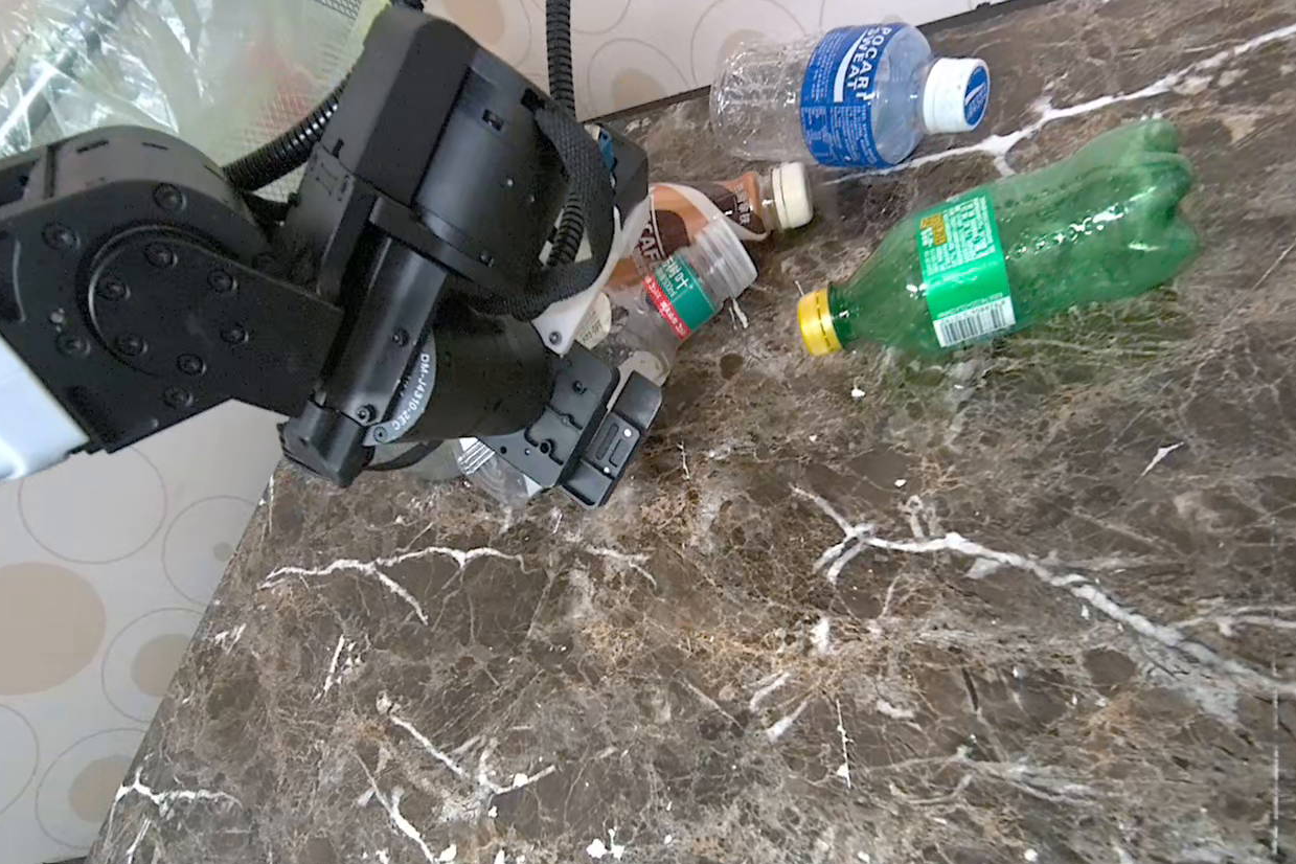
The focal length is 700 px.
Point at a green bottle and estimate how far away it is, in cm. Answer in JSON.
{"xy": [1029, 231], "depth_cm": 28.4}
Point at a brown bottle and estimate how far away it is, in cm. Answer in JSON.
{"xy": [742, 200], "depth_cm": 41.0}
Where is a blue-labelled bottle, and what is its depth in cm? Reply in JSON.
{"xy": [857, 95], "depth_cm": 36.7}
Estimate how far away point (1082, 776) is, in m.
0.254
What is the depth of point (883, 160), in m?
0.390
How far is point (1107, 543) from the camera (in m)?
0.278
